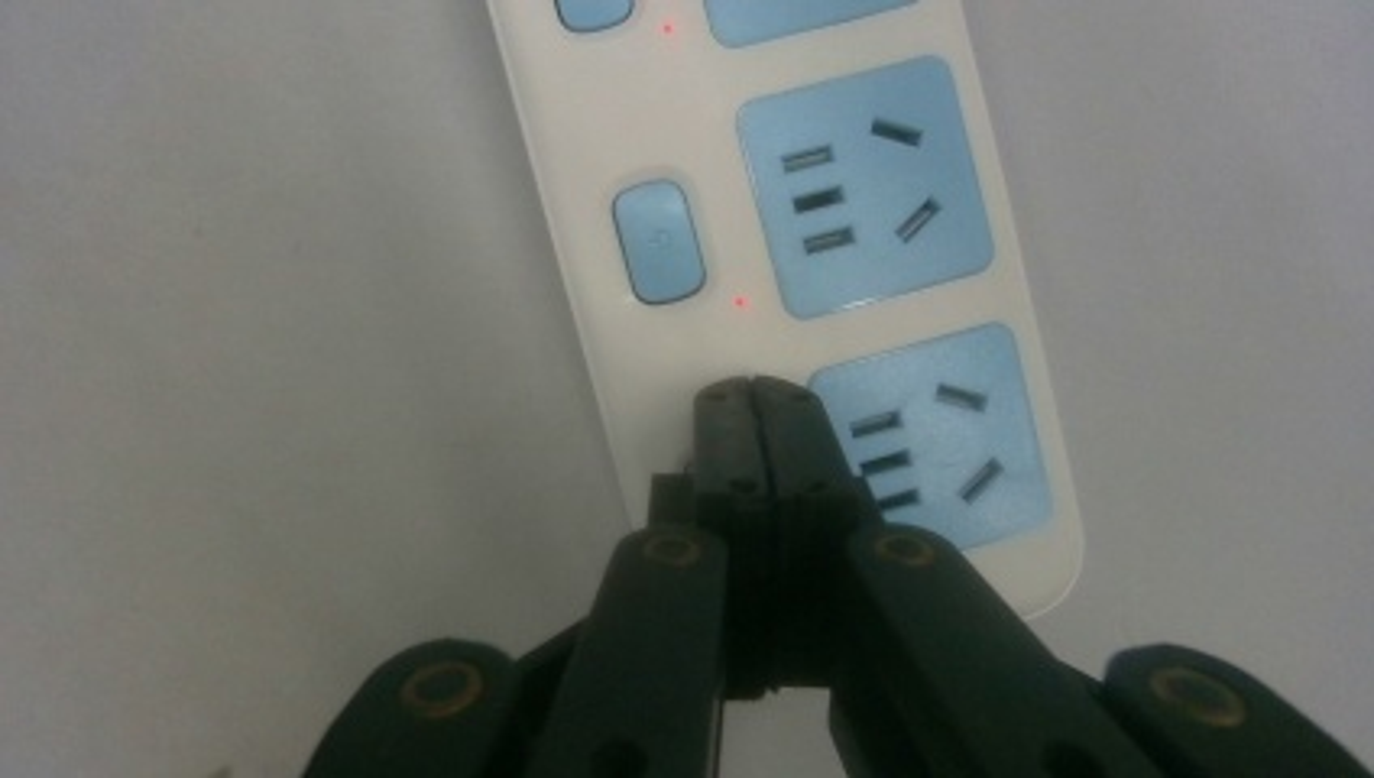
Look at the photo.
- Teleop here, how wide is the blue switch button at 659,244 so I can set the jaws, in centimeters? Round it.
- about 1cm
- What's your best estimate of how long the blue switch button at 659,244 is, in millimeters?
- about 18mm
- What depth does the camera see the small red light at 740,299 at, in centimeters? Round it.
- about 11cm
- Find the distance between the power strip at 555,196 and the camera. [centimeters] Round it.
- about 11cm
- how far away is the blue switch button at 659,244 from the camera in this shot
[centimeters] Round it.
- about 11cm
